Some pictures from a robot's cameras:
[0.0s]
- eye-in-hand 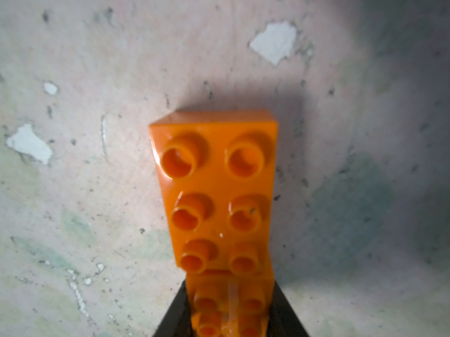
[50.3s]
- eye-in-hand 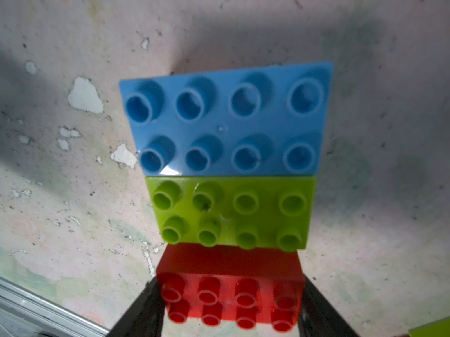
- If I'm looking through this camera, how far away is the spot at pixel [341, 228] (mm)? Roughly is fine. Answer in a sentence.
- The distance from the camera to the spot at pixel [341, 228] comes out to 114mm.
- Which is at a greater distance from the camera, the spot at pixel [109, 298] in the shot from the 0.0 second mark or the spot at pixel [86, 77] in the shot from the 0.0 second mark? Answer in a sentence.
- Of the spot at pixel [109, 298] in the shot from the 0.0 second mark and the spot at pixel [86, 77] in the shot from the 0.0 second mark, the more distant from the viewpoint is the spot at pixel [109, 298] in the shot from the 0.0 second mark.
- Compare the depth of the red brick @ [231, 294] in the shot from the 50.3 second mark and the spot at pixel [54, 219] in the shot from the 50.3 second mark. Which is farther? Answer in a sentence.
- Comparing the spot at pixel [54, 219] in the shot from the 50.3 second mark and the red brick @ [231, 294] in the shot from the 50.3 second mark, the more distant object is the spot at pixel [54, 219] in the shot from the 50.3 second mark.
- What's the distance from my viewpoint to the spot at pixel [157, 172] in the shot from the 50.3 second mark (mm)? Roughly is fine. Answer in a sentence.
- The spot at pixel [157, 172] in the shot from the 50.3 second mark lies at roughly 66mm from the camera.
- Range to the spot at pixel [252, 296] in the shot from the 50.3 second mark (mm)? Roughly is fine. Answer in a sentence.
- The range from the camera to the spot at pixel [252, 296] in the shot from the 50.3 second mark is 74mm.
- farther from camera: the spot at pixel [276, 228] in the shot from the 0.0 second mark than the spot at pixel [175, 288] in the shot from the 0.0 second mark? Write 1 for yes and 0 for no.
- 0
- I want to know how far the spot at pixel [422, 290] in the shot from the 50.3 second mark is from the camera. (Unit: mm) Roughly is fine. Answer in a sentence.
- The spot at pixel [422, 290] in the shot from the 50.3 second mark appears at a camera distance of 122mm.
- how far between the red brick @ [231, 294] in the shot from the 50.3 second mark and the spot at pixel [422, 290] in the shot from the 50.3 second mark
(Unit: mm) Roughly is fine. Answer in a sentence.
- A string stretched from the red brick @ [231, 294] in the shot from the 50.3 second mark to the spot at pixel [422, 290] in the shot from the 50.3 second mark would measure 136mm.
